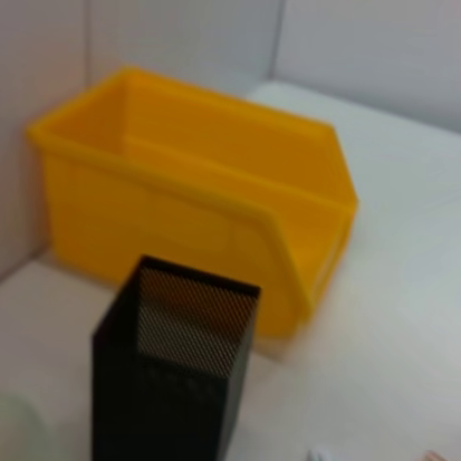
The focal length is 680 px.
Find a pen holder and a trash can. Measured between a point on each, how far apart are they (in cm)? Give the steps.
Pen holder: pixel (172, 375), depth ≈ 33.0 cm
Trash can: pixel (188, 195), depth ≈ 44.5 cm
Gap in the image plane ≈ 9.2 cm
Depth gap = 44.5 − 33.0 = 11.5 cm
Straight-line distance = √(gap in the image plane² + depth gap²) = √(9.2² + 11.5²) = 14.7 cm
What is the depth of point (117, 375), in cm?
34.1
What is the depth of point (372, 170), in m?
0.73
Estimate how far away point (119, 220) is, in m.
0.49
